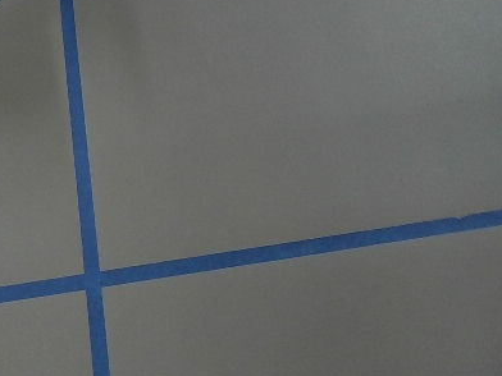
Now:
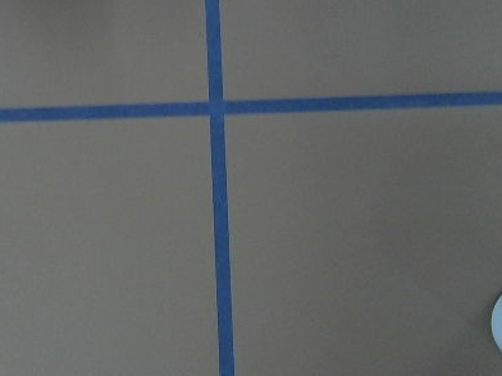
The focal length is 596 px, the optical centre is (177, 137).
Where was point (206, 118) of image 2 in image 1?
[82, 293]
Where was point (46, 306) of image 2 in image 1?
out of view
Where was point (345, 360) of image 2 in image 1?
out of view
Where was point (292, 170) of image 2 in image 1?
[182, 343]
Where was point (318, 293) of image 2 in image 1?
out of view
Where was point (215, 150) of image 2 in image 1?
[94, 328]
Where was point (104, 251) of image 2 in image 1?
out of view
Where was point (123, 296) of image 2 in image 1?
out of view
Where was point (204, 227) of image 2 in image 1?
out of view
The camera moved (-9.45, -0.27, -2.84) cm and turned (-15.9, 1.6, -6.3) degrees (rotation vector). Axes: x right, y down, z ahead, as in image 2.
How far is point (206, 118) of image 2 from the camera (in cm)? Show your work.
In image 1: (82, 293)
Lens distortion: small
Without the rotation = (82, 293) rotated by (15.9, -1.6, 6.3) degrees = (61, 113)
Parallax in x = 61 - 206 = -145 px
Pixels from centre = 61 - 177 = -116 px
Depth = (focal length * move right - pixels from centre * move ahead) / parallax = (596 * (-9.45) - (-116) * (-2.84)) / (-145) = (-5632.2 - 329.44) / (-145) = -5961.64 / (-145) = 41.1 cm
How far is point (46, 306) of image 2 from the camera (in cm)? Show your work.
In image 1: out of view, so can't triangulate
Depth by eye ~ 40.7 cm
